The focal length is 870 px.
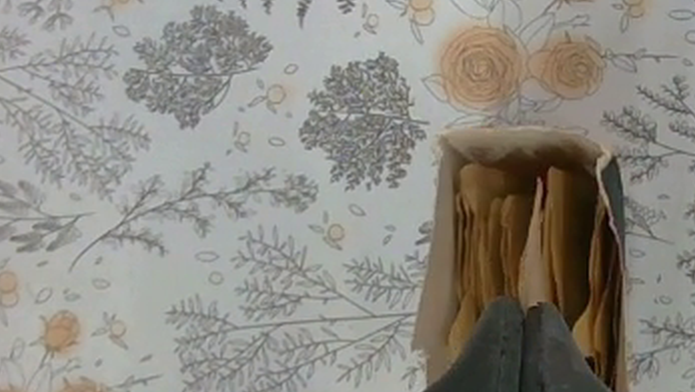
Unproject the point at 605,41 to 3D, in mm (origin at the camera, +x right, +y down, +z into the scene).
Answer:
(115, -69, 373)

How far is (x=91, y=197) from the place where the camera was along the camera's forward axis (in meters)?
0.45

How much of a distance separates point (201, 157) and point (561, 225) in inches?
8.62

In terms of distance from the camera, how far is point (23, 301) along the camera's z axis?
0.46m

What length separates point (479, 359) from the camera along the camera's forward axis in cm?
11.1

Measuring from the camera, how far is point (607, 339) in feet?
0.86

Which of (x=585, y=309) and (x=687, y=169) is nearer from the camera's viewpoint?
(x=585, y=309)

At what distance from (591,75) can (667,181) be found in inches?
2.29

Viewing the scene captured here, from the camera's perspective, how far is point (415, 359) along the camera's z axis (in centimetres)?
38.9

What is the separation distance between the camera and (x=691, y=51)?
0.36m

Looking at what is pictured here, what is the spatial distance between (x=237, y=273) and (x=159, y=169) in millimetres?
64

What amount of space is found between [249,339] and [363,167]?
0.10 m

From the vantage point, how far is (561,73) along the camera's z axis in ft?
1.24

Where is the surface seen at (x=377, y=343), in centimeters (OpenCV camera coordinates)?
(1.5, 6.7, 39.6)

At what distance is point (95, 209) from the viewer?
1.478ft

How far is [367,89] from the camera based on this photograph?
40.9 centimetres

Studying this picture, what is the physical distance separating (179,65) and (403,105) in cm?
11.4

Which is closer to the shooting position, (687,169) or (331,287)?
(687,169)

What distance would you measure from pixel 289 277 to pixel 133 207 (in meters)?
0.09

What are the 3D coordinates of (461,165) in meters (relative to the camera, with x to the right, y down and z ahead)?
(0.036, -0.010, 0.270)

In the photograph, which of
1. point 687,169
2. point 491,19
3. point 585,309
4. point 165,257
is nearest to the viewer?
point 585,309

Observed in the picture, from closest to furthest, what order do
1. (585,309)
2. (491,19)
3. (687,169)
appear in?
(585,309) → (687,169) → (491,19)

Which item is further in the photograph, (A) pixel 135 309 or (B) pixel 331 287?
(A) pixel 135 309
